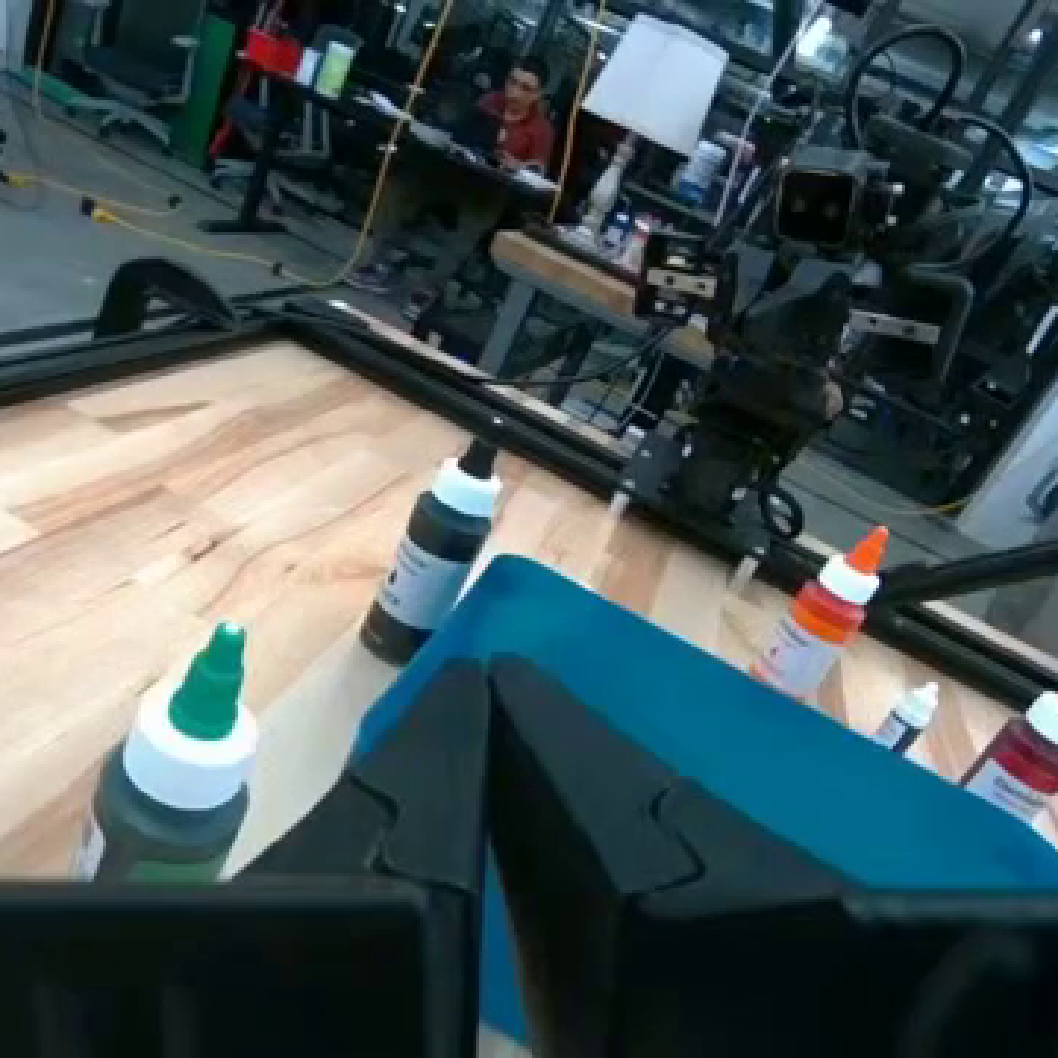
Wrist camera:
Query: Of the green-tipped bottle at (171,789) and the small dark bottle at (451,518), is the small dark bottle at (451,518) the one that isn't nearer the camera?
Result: yes
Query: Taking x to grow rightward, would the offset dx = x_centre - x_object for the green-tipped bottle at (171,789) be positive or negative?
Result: positive
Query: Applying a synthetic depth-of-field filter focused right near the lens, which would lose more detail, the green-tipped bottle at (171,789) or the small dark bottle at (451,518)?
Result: the small dark bottle
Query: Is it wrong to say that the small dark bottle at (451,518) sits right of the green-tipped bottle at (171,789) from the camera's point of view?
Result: no
